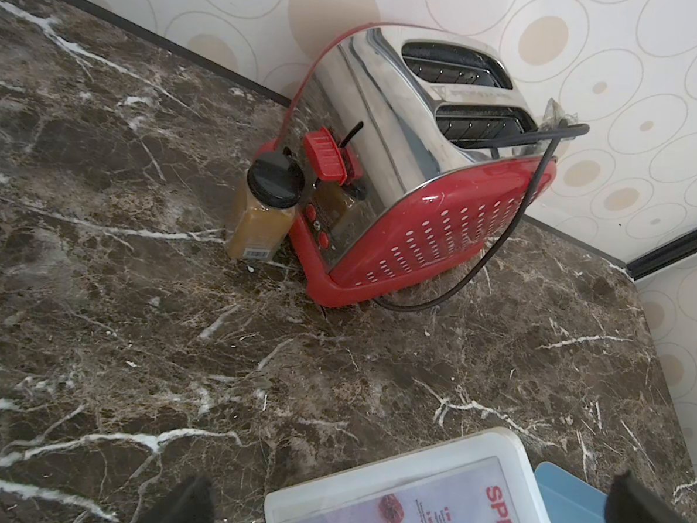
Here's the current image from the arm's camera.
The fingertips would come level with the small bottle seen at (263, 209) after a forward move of 0.239 metres.
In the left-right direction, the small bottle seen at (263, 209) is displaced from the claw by 0.114 metres left.
